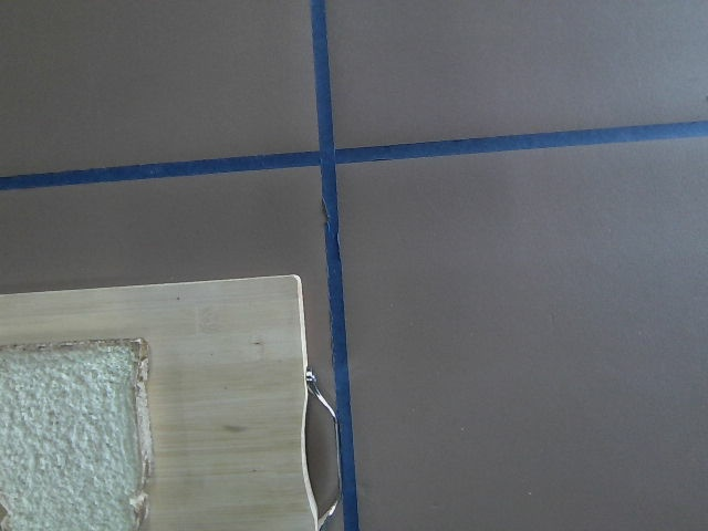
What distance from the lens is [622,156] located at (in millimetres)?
346

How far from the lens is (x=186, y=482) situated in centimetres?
34.1

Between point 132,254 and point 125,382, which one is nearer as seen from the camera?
point 125,382

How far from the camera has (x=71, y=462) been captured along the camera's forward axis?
342mm

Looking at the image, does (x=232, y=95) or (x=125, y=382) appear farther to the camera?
(x=232, y=95)

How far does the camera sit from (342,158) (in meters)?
0.353

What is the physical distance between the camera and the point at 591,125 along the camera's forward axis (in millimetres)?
347

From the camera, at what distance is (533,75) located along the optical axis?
0.348 metres

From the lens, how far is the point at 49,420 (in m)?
0.343

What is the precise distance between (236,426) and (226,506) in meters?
0.054

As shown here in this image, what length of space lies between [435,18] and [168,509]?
1.243 feet

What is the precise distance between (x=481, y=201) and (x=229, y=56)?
0.202m

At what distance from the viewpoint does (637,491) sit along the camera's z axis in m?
0.344

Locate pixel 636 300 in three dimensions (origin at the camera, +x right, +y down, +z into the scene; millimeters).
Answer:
(190, 25, 345)

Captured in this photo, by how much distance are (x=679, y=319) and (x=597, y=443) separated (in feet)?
0.329

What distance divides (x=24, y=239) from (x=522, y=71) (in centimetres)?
36.7

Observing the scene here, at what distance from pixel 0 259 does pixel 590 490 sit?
440 millimetres

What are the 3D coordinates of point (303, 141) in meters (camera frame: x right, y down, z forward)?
(-0.036, -0.085, 0.354)

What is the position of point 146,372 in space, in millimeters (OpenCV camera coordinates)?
(-139, 72, 342)

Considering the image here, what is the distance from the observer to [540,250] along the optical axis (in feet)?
1.140
